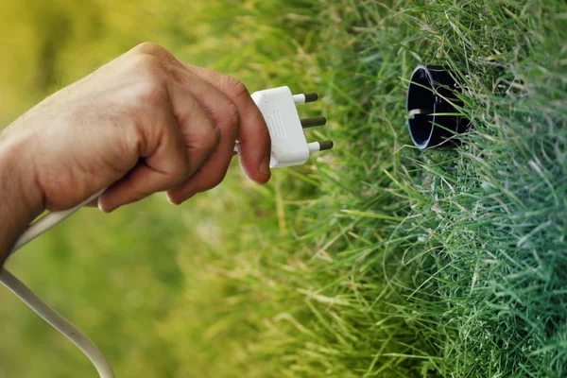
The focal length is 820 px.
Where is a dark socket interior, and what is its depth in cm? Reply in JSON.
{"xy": [434, 108], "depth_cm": 37.4}
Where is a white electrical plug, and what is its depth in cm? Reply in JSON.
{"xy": [288, 126], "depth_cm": 37.2}
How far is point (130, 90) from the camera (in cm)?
33.0
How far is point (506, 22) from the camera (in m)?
0.335
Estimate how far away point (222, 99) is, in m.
0.343
